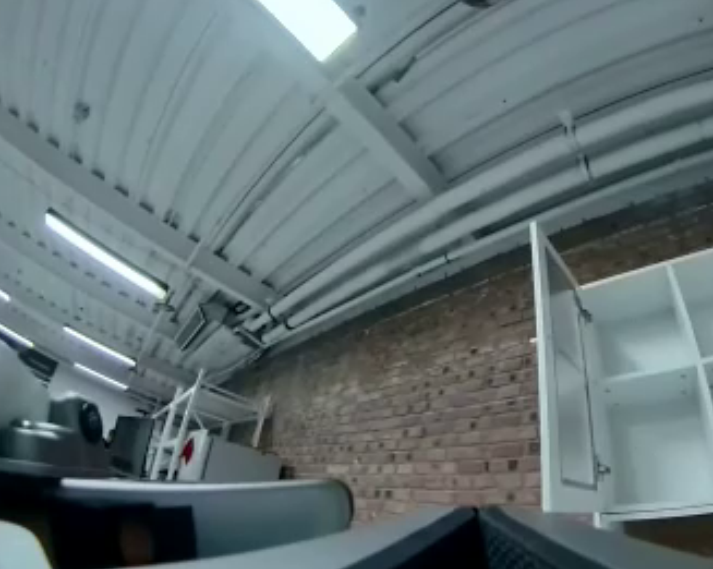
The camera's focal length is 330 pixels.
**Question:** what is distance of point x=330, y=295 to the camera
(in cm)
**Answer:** ~227.7 cm.

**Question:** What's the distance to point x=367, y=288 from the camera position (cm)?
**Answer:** ~213.3 cm.

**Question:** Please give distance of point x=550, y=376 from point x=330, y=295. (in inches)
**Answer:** ~73.3 in.

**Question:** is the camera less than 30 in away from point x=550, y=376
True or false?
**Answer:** True.

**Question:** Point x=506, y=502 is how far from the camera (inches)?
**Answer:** ~34.5 in.

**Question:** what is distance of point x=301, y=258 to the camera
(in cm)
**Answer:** ~270.7 cm.

